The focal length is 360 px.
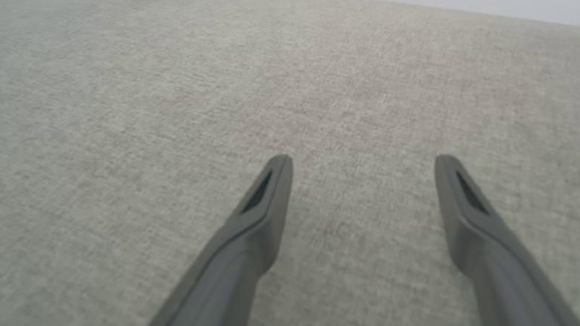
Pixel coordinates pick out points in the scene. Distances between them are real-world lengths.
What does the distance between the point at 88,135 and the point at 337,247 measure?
0.365ft

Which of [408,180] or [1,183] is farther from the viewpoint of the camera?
[1,183]

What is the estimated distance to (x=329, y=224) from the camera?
10.4cm

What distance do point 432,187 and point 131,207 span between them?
3.70 inches

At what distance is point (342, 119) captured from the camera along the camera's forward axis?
0.139 metres

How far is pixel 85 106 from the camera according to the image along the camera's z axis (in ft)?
0.559

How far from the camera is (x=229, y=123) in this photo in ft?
0.479

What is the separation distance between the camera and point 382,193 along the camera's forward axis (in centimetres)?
10.8

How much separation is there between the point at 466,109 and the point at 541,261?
0.070 meters

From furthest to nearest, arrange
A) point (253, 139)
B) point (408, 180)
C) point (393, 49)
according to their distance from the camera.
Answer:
1. point (393, 49)
2. point (253, 139)
3. point (408, 180)

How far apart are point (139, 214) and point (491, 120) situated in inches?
5.00

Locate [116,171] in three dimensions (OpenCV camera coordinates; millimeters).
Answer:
(-59, 3, 134)

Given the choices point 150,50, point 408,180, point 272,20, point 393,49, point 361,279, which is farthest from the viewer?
point 272,20

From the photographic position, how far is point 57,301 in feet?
0.332

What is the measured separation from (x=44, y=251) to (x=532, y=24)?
0.870 ft

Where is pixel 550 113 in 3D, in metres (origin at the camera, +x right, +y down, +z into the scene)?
(0.104, -0.020, 0.126)

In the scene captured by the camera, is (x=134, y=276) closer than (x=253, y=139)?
Yes

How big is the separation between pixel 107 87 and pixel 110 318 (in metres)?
0.120

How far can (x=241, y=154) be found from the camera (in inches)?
5.17

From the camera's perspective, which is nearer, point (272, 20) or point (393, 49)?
point (393, 49)

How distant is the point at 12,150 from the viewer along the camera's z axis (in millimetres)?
153

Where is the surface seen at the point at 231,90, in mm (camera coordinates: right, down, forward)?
(-26, -33, 165)

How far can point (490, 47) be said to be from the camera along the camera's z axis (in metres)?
0.176
